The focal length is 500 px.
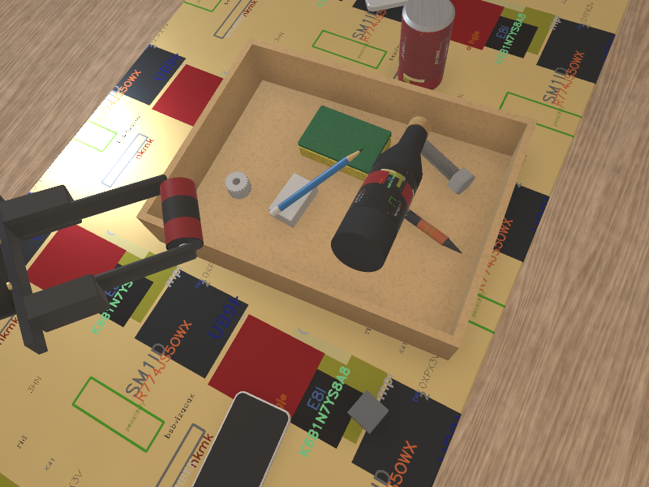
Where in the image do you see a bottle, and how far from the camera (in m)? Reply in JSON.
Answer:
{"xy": [382, 202], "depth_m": 0.524}

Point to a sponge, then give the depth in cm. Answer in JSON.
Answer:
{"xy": [343, 140], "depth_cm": 66.5}

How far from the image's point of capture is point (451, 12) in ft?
2.031

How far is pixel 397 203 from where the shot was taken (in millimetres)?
534

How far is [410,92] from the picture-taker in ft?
2.097

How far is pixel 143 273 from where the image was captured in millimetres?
341

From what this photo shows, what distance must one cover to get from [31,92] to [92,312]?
81.47 inches

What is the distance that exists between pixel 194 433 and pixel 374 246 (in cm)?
30.0

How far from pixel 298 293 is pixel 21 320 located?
12.91 inches

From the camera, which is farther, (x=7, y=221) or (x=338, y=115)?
(x=338, y=115)

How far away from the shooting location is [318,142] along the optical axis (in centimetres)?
66.7

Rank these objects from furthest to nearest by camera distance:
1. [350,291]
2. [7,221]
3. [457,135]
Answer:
[457,135] → [350,291] → [7,221]

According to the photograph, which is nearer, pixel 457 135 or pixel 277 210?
pixel 277 210

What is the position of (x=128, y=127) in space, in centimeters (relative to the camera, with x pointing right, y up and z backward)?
(-29.4, 17.5, -74.5)

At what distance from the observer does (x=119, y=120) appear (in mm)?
751

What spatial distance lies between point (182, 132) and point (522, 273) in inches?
46.61

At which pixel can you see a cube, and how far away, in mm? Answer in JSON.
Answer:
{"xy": [367, 411], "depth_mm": 530}

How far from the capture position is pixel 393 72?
74.3 cm

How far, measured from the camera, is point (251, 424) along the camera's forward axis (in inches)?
21.91

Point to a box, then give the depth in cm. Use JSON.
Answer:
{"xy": [298, 205], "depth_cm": 64.0}

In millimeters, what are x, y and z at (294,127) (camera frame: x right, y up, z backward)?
(-43, 167, -716)
